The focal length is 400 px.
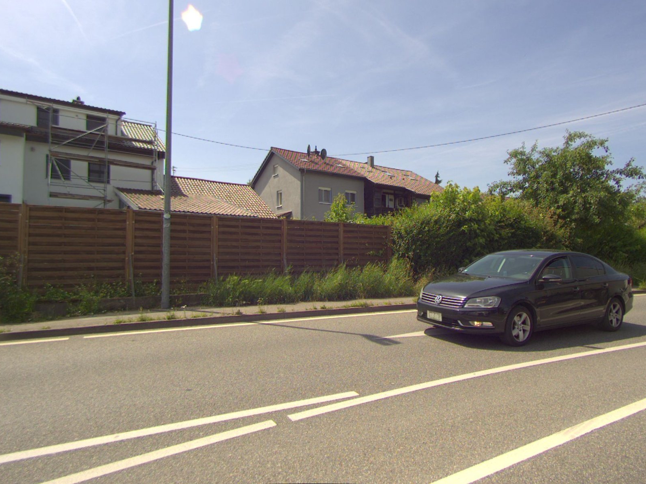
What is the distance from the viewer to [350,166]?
36.5 metres

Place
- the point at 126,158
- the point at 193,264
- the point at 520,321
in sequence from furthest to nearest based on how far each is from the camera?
the point at 126,158 → the point at 193,264 → the point at 520,321

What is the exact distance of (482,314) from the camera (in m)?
6.82

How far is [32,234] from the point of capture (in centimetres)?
759

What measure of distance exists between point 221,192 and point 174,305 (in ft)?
63.1

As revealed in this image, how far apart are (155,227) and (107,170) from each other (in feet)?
55.1

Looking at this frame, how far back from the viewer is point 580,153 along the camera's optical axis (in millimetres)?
16499

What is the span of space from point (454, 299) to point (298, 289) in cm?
401

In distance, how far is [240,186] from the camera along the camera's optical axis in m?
28.9

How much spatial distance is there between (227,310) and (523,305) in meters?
5.30

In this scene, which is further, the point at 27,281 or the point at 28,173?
the point at 28,173

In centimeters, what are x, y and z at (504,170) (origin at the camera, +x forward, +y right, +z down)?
(1813, 814, -311)

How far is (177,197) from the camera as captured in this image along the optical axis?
22092 mm

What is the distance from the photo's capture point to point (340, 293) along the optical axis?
1022cm

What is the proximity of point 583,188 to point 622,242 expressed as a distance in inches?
155

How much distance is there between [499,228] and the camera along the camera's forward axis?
43.7 ft

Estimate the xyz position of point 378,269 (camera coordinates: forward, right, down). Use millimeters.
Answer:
(11143, 1545, 743)

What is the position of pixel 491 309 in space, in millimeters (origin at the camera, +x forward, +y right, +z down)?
(6594, 2768, 1068)

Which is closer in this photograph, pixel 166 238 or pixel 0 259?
pixel 0 259

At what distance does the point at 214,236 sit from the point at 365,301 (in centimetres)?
390

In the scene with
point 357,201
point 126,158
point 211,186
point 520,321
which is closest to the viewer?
point 520,321

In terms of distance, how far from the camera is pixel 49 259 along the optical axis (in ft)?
25.4

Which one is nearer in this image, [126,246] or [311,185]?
[126,246]
